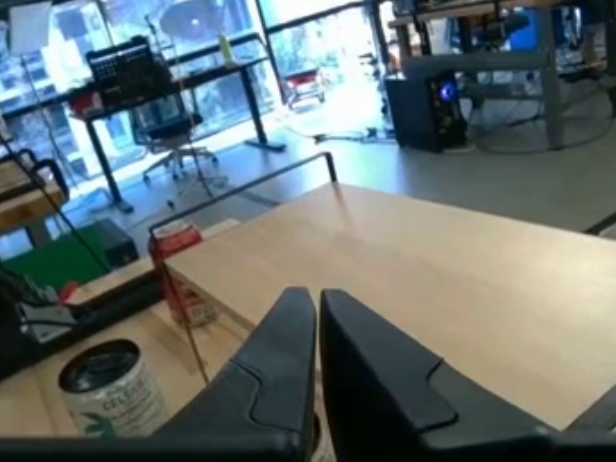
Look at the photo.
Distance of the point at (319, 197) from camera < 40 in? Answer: Yes.
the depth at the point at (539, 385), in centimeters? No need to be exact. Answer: I'd estimate 25 cm.
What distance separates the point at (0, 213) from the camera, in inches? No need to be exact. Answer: Approximately 60 in.
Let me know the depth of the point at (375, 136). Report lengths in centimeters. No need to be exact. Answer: 414 cm.
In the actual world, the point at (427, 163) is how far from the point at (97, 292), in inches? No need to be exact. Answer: Around 111 in.
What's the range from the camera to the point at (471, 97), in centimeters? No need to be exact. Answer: Close to 372 cm.
